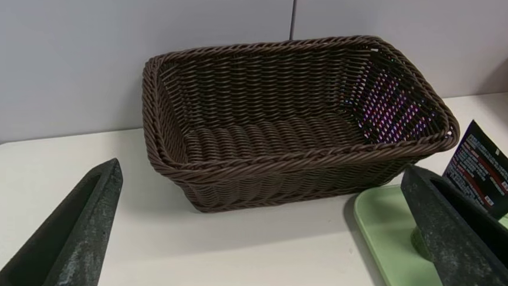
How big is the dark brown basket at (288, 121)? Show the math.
True size ≈ 29.5 cm
Edge pixels: (144, 137), (443, 102)
Size in pixels = √((443 − 144)² + (137 − 102)²) = 301 px
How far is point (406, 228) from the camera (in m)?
0.391
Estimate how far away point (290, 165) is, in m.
0.322
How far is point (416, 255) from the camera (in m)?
0.369
